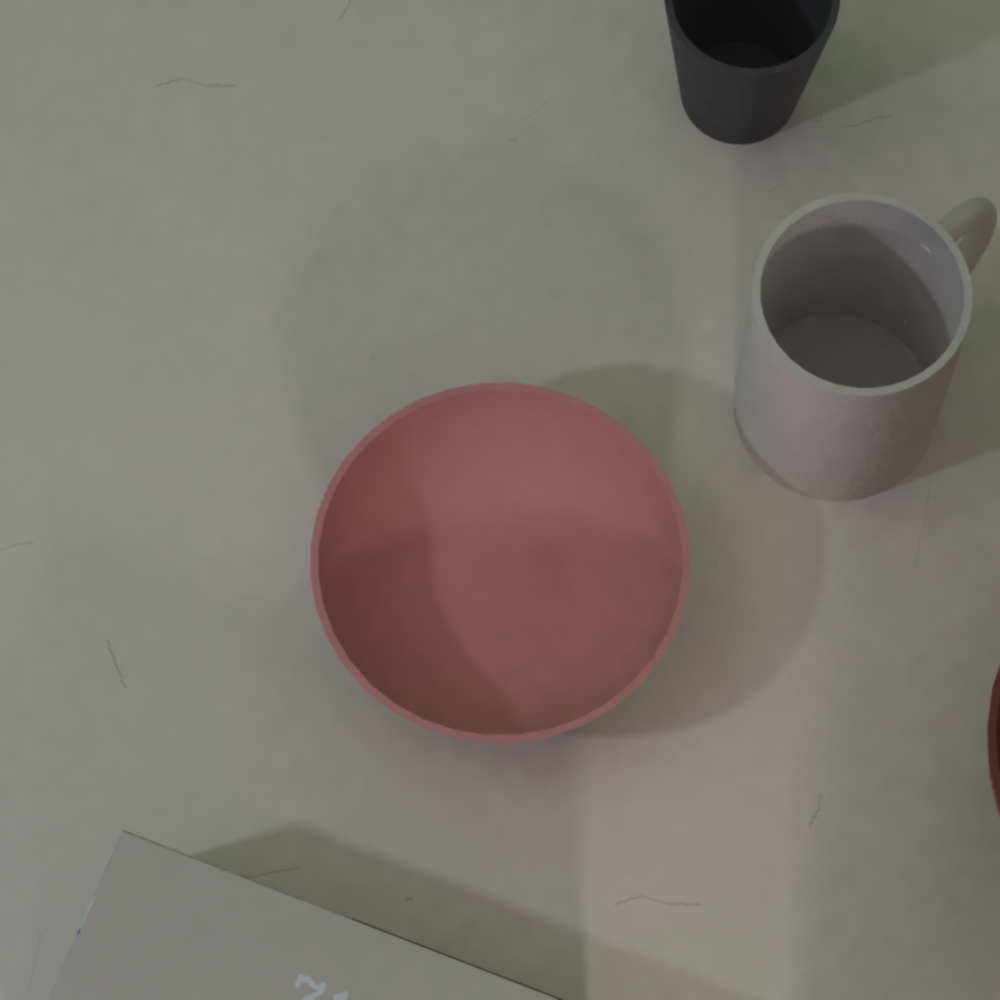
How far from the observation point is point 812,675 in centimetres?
133.8

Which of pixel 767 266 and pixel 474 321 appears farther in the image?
pixel 474 321

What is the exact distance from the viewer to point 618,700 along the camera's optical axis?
128.9 centimetres

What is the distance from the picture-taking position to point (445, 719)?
1.31 m

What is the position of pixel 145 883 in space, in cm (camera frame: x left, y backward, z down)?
(12.4, -124.8, 13.4)

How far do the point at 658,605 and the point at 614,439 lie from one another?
0.06m

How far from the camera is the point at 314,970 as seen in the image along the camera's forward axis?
123.7 cm

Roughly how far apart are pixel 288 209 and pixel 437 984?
0.33m

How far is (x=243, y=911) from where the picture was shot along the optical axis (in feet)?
4.08

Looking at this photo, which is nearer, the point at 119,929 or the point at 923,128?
the point at 119,929

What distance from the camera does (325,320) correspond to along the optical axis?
1.39 m

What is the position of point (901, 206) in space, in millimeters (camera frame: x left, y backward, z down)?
(-145, -1282, -106)

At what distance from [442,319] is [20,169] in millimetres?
179

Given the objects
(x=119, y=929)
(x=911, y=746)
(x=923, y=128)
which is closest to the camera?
(x=119, y=929)

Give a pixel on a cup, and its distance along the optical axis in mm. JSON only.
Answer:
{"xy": [746, 43], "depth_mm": 1422}

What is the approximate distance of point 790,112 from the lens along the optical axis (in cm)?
140.1

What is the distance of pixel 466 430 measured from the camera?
1.34 meters

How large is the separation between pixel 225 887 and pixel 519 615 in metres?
0.17
